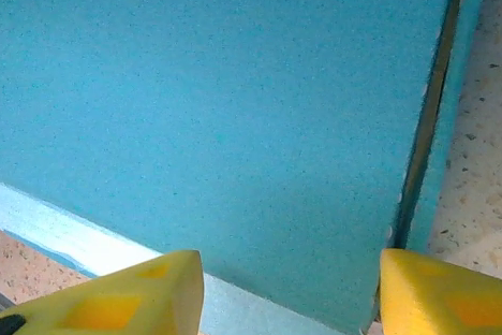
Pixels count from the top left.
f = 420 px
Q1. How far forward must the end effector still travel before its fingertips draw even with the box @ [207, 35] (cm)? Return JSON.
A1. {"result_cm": 4.9}

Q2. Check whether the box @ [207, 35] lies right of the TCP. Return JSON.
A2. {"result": false}

